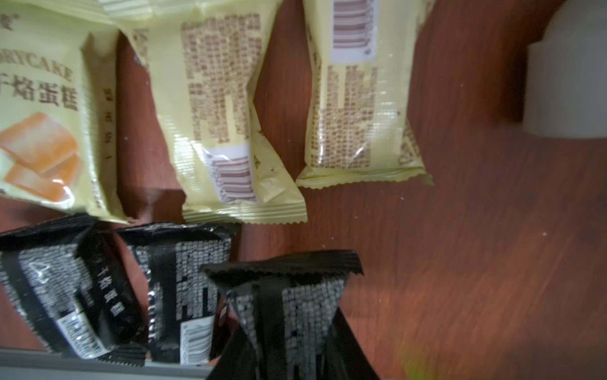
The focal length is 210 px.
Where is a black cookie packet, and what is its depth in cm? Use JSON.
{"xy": [171, 248], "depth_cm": 8.7}
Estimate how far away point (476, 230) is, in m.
0.108
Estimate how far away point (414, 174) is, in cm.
7.8
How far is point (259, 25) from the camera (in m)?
0.060
